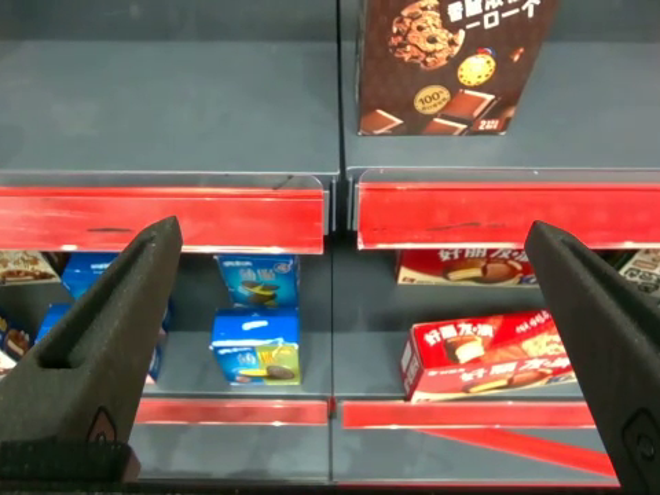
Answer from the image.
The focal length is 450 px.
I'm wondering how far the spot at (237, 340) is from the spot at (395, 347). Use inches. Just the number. 9.3
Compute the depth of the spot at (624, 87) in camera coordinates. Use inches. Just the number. 11.9
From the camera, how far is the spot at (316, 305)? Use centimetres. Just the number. 67.1
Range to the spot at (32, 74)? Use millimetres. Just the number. 315
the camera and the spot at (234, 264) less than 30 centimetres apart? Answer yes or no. no
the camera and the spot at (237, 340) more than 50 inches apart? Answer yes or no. no
